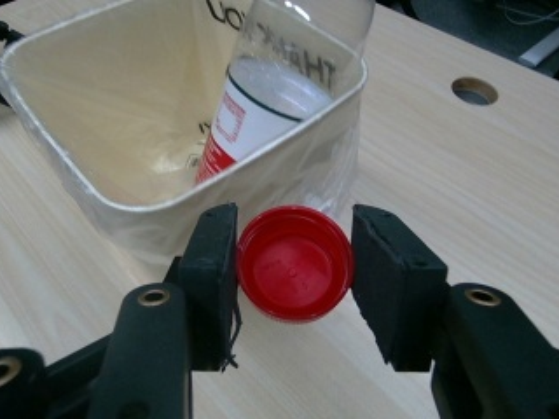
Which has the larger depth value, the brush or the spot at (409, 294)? There isn't a brush in this view.
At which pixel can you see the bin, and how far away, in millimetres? (154, 187), 322 mm
